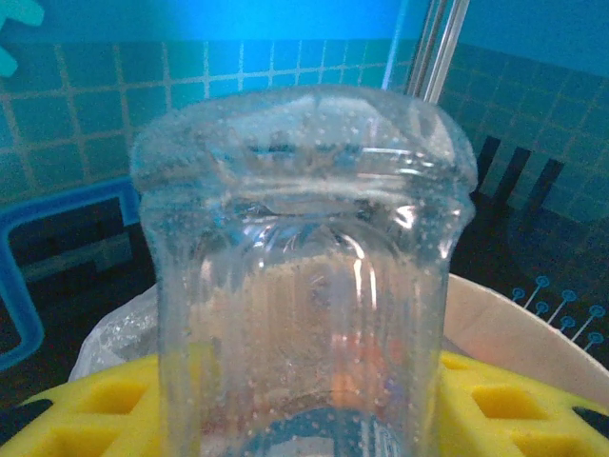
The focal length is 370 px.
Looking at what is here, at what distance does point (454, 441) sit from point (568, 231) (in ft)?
1.817

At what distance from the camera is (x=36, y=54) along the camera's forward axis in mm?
238

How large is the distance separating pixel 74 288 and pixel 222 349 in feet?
1.106

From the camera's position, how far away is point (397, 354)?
67 millimetres

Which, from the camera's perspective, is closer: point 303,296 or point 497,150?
point 303,296

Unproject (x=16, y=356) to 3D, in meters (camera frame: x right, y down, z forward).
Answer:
(-0.257, 0.115, 0.327)

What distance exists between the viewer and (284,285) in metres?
0.065

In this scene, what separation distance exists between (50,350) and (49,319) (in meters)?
0.039

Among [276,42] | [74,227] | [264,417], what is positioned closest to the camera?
[264,417]

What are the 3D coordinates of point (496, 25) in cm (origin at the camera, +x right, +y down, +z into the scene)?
(25.1, -26.5, 48.0)

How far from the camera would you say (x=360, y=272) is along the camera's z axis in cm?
6.7

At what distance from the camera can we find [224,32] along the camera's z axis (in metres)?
0.319

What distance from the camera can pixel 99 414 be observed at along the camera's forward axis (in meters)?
0.061

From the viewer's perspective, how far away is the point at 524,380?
0.070 metres

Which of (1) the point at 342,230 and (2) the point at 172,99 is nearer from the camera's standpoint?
(1) the point at 342,230

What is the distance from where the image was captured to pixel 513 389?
68 millimetres

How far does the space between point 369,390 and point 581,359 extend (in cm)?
21.6
